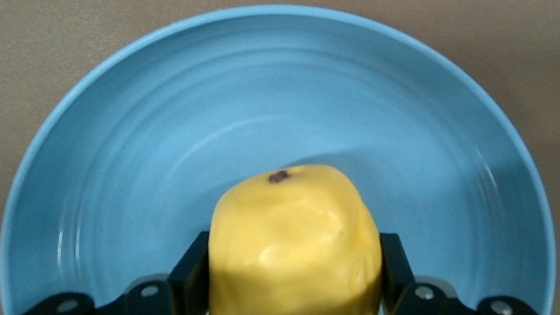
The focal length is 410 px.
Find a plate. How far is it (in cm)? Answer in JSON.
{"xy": [231, 95], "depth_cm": 15.5}
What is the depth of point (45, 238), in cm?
15.1
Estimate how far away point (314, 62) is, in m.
0.150
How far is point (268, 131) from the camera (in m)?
0.159
